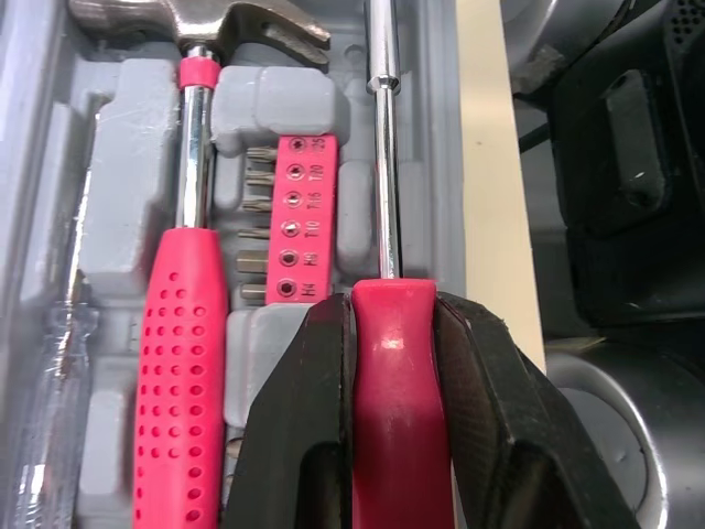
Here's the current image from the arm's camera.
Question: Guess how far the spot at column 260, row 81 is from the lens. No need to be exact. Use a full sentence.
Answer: The spot at column 260, row 81 lies at roughly 119 millimetres from the camera.

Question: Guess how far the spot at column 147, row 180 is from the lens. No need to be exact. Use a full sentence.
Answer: The spot at column 147, row 180 lies at roughly 114 millimetres from the camera.

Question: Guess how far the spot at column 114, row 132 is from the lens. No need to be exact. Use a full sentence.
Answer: The spot at column 114, row 132 lies at roughly 116 millimetres from the camera.

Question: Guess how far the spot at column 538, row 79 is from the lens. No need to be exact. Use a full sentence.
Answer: The spot at column 538, row 79 lies at roughly 255 millimetres from the camera.

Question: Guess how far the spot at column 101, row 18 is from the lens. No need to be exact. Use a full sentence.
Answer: The spot at column 101, row 18 lies at roughly 123 millimetres from the camera.

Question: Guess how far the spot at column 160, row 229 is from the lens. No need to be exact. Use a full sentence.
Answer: The spot at column 160, row 229 lies at roughly 115 millimetres from the camera.

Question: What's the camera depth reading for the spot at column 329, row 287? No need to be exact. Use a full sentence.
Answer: The range from the camera to the spot at column 329, row 287 is 113 millimetres.

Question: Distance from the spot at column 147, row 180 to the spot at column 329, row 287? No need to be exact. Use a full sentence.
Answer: The spot at column 329, row 287 and the spot at column 147, row 180 sit about 57 millimetres from each other.

